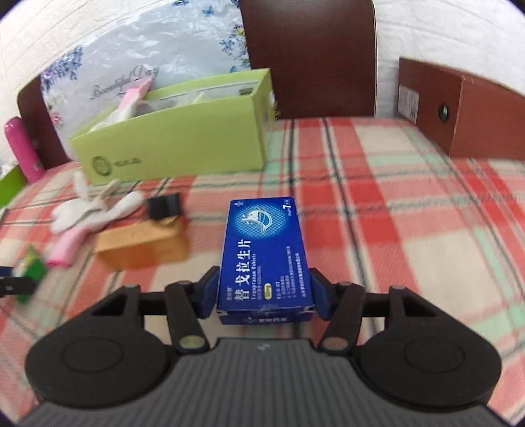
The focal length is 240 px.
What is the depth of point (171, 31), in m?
0.301
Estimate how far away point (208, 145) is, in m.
0.255
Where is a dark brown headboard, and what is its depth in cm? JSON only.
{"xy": [312, 55], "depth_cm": 32.5}
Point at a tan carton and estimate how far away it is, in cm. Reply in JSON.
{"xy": [141, 246], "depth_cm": 17.6}
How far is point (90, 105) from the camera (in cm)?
37.9
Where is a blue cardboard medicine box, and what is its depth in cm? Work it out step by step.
Position in the image: (265, 253)
Endpoints: (221, 263), (306, 258)
Span in pixels = sqrt((306 - 221)^2 + (263 - 258)^2) = 85 px
Actual span ≈ 4.7 cm
Depth = focal length * actual span / span in pixels = 240 * 4.7 / 85 = 13.3 cm
